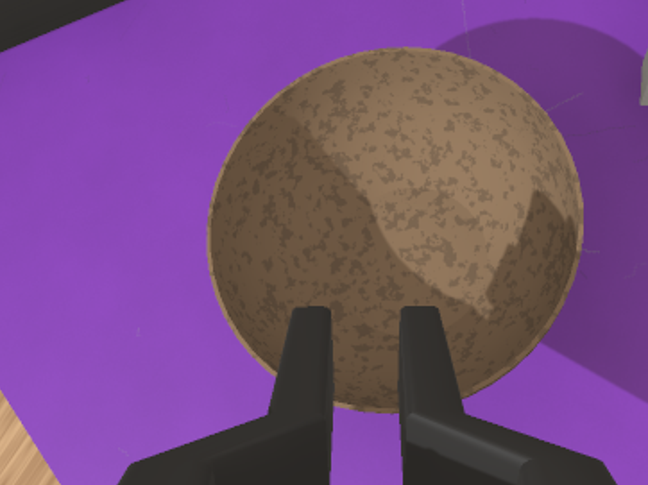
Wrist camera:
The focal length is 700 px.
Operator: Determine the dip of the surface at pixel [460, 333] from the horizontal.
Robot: 38 degrees
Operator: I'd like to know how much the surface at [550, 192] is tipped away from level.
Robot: 70 degrees
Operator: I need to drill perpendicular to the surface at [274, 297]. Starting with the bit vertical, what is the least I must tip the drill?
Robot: 58 degrees
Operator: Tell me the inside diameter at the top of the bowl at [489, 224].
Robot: 9.0 centimeters
